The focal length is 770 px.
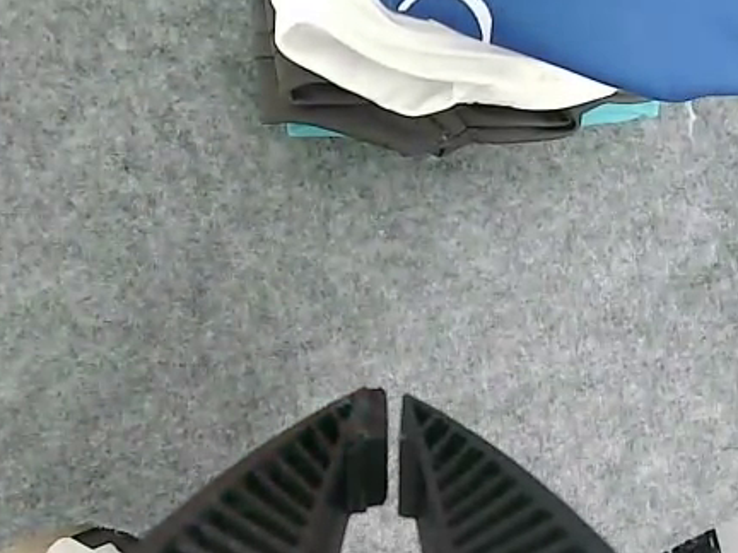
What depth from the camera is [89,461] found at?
0.831 feet

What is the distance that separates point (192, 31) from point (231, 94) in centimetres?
2.2

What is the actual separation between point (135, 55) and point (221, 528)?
0.631ft

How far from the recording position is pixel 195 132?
256 millimetres

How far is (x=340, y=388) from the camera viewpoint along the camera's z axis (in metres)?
0.270

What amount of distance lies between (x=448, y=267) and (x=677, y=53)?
107 mm

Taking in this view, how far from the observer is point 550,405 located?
0.288 meters

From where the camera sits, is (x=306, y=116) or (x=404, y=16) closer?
(x=404, y=16)

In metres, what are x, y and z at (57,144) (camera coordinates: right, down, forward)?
(-0.095, -0.041, 0.248)

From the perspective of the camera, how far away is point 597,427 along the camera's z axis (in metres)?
0.292

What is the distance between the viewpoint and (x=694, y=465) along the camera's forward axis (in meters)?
0.302

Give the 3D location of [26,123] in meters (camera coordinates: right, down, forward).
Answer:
(-0.103, -0.046, 0.246)

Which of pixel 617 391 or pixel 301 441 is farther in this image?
pixel 617 391

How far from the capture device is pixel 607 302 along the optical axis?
291 millimetres

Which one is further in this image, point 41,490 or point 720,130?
point 720,130

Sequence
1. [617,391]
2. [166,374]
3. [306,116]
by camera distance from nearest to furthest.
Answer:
[306,116] < [166,374] < [617,391]

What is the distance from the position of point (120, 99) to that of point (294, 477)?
0.178 meters

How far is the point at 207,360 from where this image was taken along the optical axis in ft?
0.853

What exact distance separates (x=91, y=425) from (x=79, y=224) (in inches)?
2.50

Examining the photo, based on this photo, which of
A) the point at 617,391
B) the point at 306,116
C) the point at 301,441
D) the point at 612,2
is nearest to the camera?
the point at 301,441

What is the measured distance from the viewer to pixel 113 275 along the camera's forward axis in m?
0.253

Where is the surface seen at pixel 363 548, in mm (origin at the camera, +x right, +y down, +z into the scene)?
(-2, 97, 273)

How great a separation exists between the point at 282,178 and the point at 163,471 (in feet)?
0.341
